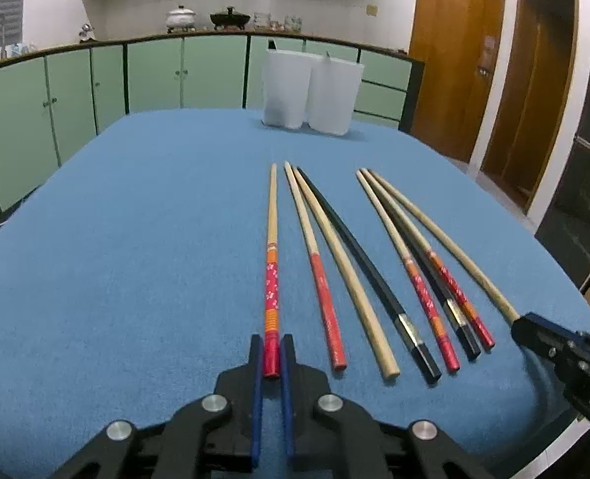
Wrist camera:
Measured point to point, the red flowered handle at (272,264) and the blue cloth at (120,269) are 9 centimeters apart.
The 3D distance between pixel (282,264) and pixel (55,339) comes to 14 centimeters.
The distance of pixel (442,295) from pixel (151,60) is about 238 centimeters.
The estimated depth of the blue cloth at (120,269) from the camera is 16 centimeters.
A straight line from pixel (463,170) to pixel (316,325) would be 279 centimeters long.
